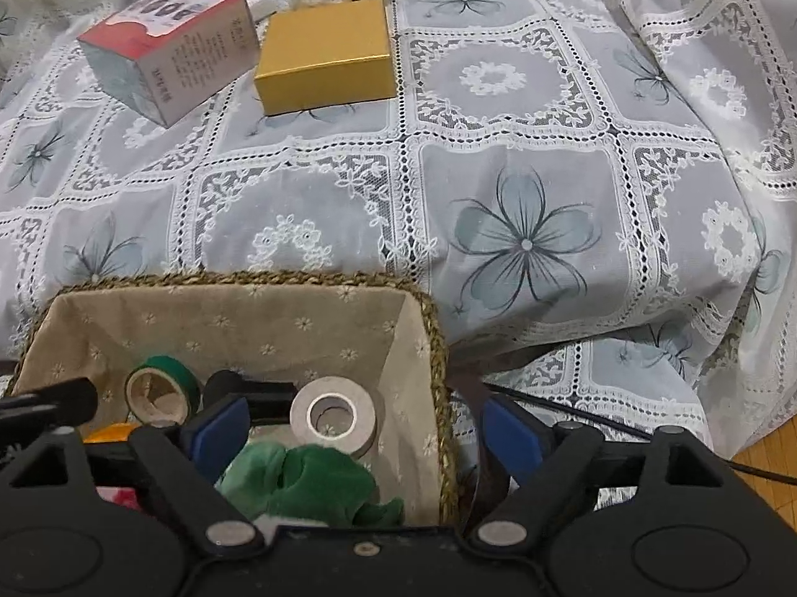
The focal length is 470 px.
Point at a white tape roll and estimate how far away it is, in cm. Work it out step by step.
Position in the image: (336, 414)
Opposite edges: (292, 403), (378, 424)
Size in pixels = sqrt((378 - 292)^2 + (424 - 403)^2) = 89 px
True size: about 5.1 cm
Depth = focal length * true size / size in pixels = 470 * 5.1 / 89 = 26.9 cm
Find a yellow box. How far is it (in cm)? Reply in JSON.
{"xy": [327, 57], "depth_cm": 25.8}
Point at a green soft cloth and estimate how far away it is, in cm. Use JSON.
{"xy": [308, 479], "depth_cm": 18.9}
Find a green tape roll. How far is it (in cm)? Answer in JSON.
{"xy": [162, 386], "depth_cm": 27.4}
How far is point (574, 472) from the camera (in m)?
0.07
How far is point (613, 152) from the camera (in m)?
0.22
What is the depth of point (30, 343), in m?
0.22
